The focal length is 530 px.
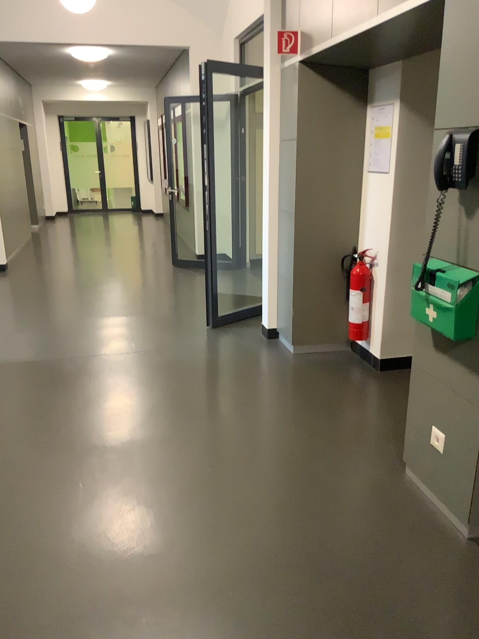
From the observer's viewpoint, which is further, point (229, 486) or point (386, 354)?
point (386, 354)

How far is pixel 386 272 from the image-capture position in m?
3.66

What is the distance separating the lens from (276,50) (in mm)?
3592

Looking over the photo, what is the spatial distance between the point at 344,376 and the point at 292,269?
0.90m

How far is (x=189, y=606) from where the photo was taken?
72.4 inches

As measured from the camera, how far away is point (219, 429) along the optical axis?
3.02 m

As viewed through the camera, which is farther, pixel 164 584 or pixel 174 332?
pixel 174 332

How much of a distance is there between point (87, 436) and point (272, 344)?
186cm

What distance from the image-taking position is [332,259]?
397cm

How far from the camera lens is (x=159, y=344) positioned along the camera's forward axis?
432 centimetres

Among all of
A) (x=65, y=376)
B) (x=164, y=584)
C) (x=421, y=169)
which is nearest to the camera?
(x=164, y=584)

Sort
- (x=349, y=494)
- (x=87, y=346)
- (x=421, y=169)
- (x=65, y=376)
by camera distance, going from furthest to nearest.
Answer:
1. (x=87, y=346)
2. (x=65, y=376)
3. (x=421, y=169)
4. (x=349, y=494)

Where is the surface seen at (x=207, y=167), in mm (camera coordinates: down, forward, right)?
(-1218, 4457, -264)

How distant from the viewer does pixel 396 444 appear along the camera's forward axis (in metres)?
2.85

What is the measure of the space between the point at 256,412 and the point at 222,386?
421 millimetres

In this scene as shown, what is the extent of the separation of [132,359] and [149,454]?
1.34 metres

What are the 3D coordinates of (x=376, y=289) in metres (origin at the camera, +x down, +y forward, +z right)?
(-0.16, 3.71, 0.97)

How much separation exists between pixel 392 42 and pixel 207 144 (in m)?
1.82

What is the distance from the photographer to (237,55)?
4637mm

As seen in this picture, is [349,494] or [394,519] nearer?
[394,519]

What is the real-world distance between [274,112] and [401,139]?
1039 millimetres

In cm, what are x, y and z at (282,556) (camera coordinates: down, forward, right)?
(95, 206, 17)

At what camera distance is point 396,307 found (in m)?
3.69
